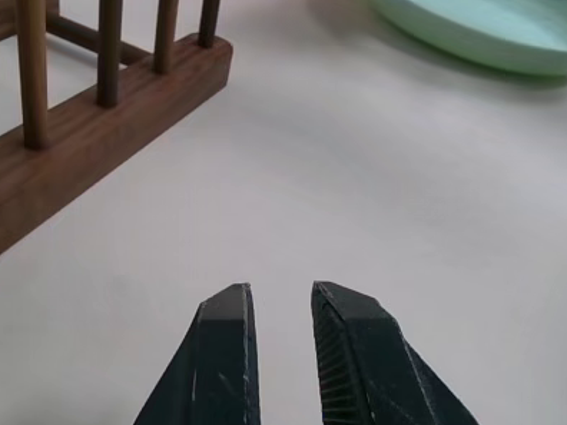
Let me know how far beyond the spot at (19, 2) the spot at (83, 142) sits along the viewing direction.
Answer:
0.035 m
The spot at (563, 103) vs the spot at (236, 375), which is nearer the lens?
Answer:
The spot at (236, 375)
How far does the spot at (83, 142) sit from the spot at (19, 2)?
Answer:
0.049 m
Is the spot at (546, 103) or the spot at (279, 76) the nearer one?
Answer:
The spot at (279, 76)
Please tell me the depth of the spot at (391, 249) as seen from the camera.
Answer:
0.216 m
